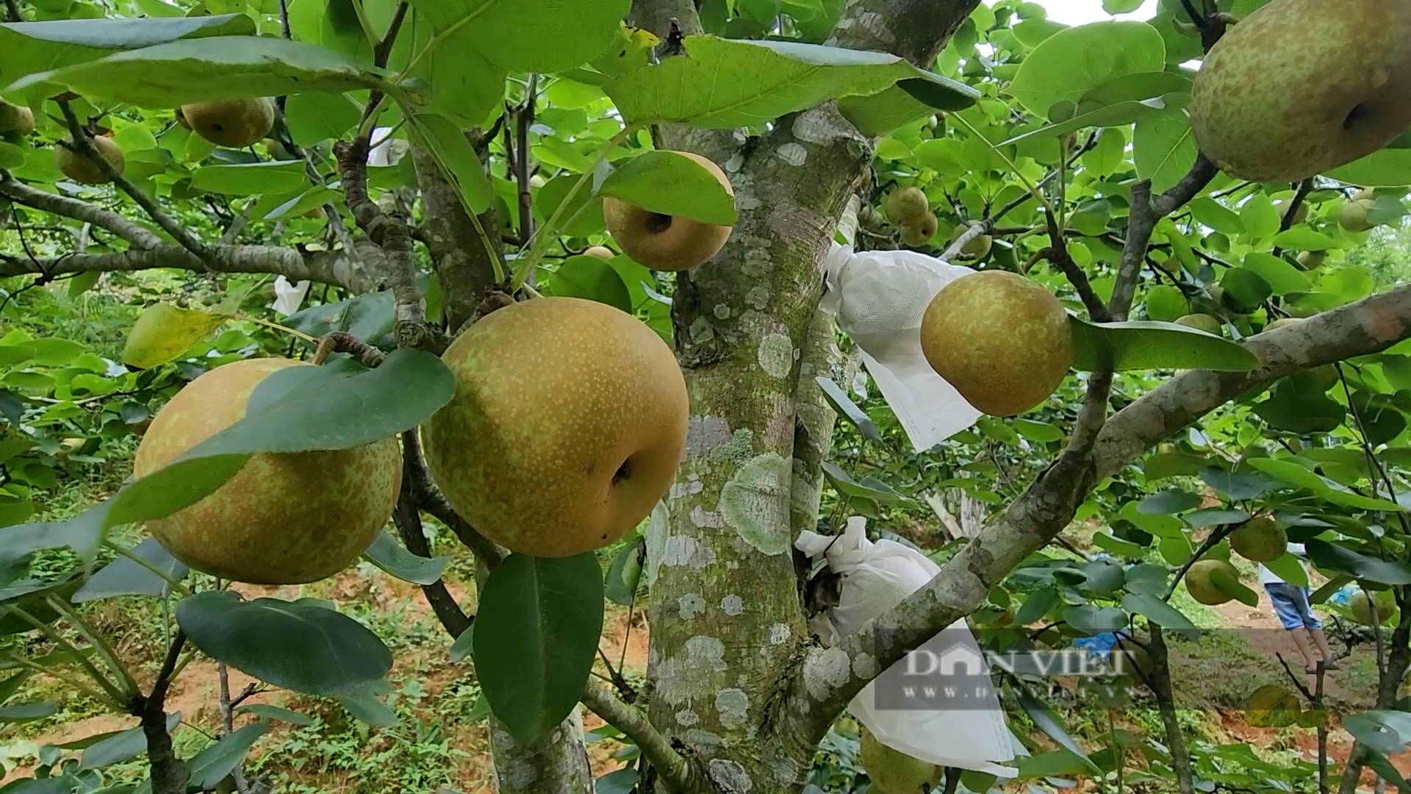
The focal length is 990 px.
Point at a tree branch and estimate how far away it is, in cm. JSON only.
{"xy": [128, 185], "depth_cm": 74.6}
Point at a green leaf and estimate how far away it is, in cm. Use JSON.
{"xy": [211, 72], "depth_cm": 26.0}
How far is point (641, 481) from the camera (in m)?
0.365
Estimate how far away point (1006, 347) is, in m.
0.437
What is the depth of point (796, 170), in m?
0.618
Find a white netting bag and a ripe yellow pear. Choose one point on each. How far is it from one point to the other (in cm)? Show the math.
White netting bag: at (944, 714), depth ≈ 61.8 cm
Ripe yellow pear: at (268, 489), depth ≈ 30.8 cm
Offset in the image plane ≈ 33.1 cm
Depth offset = 61.8 − 30.8 = 31.0 cm
Distance = √(offset in the image plane² + depth offset²) = √(33.1² + 31.0²) = 45.3 cm
